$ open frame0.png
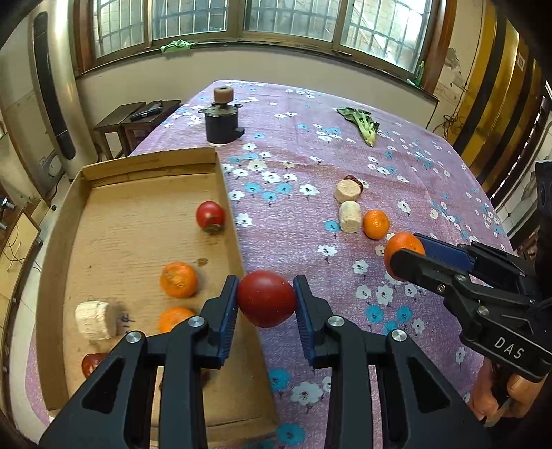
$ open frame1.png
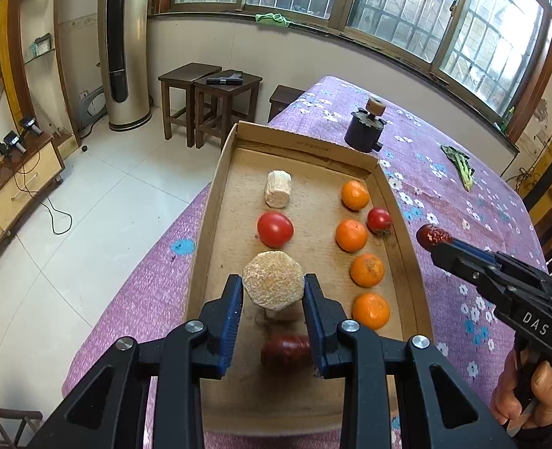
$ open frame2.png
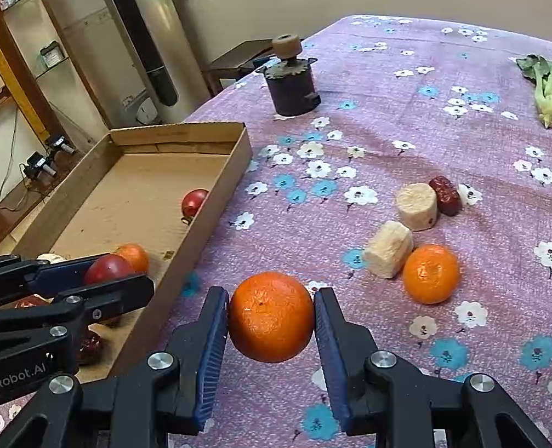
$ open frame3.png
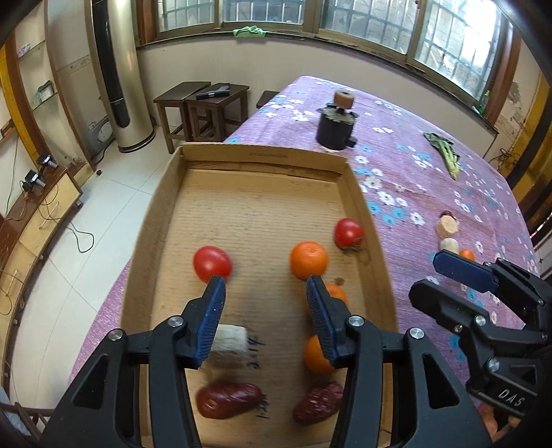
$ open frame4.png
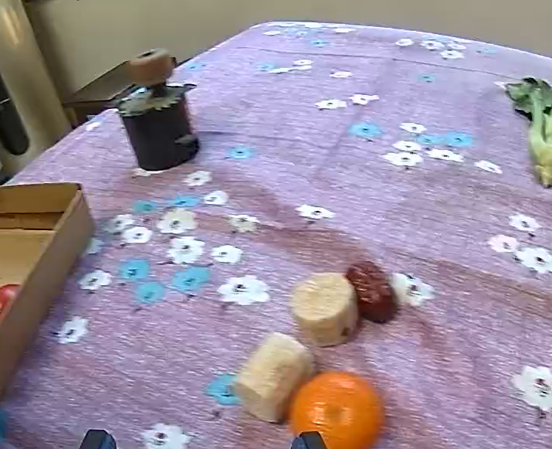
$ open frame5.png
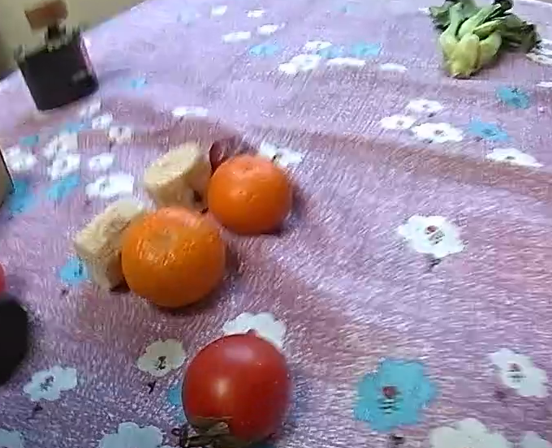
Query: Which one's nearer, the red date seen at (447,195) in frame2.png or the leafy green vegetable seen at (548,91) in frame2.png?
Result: The red date.
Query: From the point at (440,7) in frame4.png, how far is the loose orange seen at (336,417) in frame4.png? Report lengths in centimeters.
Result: 121.5 cm.
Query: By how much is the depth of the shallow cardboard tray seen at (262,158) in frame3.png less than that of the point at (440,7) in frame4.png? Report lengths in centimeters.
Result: 86.5 cm.
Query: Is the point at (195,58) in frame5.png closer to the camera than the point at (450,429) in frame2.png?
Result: No.
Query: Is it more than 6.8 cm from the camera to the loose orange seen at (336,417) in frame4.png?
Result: Yes.
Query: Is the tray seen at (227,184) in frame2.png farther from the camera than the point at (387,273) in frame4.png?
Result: Yes.
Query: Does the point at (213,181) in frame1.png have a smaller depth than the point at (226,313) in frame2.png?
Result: No.
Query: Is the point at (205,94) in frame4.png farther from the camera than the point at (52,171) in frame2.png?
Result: No.
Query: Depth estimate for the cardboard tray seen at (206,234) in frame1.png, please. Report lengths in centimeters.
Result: 18.7 cm.
